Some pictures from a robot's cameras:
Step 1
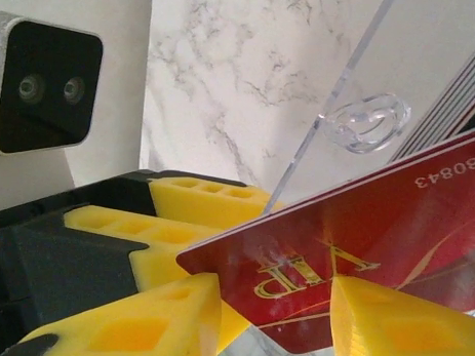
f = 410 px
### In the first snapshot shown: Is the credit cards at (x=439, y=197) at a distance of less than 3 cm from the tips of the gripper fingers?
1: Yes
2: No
2

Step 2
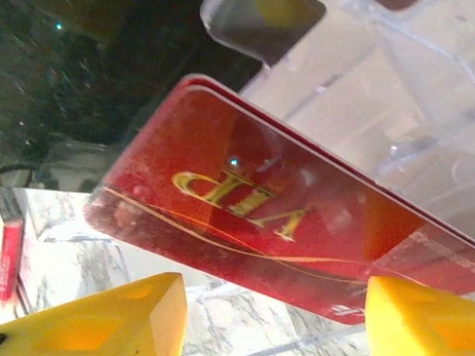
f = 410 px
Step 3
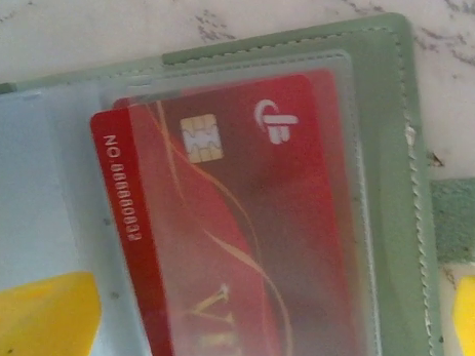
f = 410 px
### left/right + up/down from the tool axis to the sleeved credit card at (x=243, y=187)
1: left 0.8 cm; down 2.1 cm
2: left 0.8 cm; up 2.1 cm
2

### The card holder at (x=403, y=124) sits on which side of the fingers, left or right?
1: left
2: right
2

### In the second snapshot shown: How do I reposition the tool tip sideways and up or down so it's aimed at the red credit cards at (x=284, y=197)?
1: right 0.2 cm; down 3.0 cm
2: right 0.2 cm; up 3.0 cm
2

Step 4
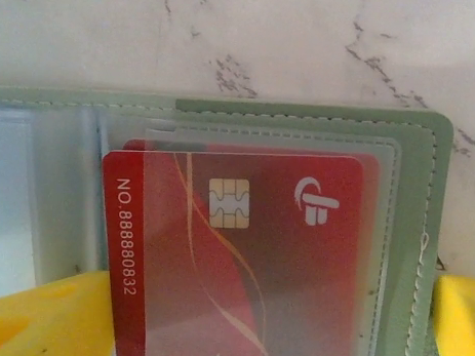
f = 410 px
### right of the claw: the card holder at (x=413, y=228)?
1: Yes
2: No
1

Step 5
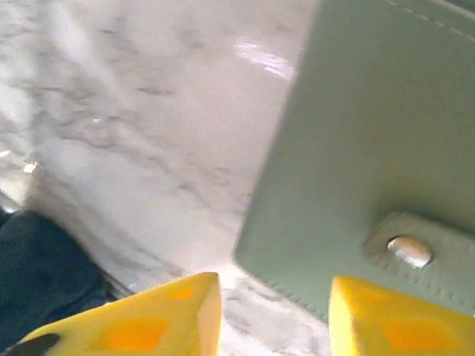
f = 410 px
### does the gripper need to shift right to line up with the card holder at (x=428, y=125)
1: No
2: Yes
2

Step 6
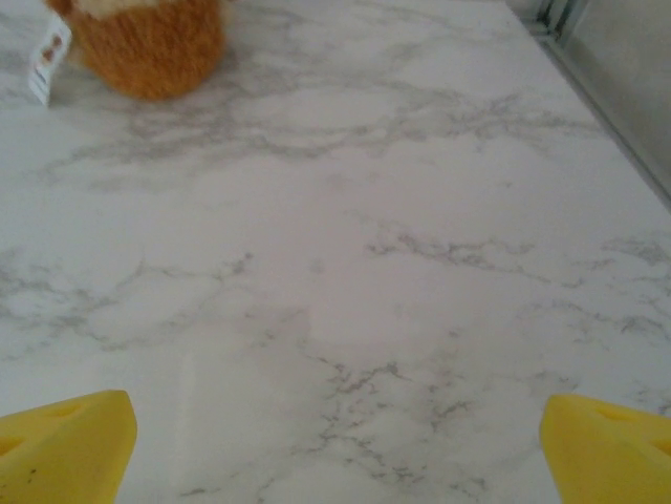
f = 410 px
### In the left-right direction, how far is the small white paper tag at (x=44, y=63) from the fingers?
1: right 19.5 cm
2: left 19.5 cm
2

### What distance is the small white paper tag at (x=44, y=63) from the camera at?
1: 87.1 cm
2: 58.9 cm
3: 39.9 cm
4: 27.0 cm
4

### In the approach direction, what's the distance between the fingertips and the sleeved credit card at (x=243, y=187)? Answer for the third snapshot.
1.3 cm

